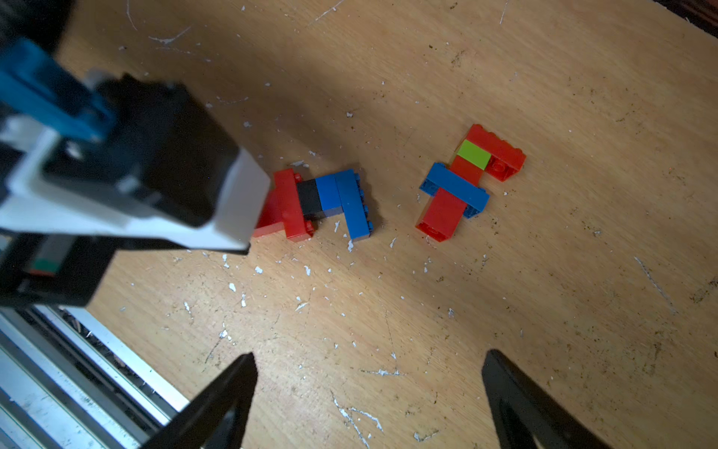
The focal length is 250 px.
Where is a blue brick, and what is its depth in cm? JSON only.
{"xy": [360, 226], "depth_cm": 24.0}
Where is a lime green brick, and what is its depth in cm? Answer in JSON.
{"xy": [469, 152], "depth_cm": 25.8}
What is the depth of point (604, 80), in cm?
31.7
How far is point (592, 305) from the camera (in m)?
0.265
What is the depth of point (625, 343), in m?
0.259
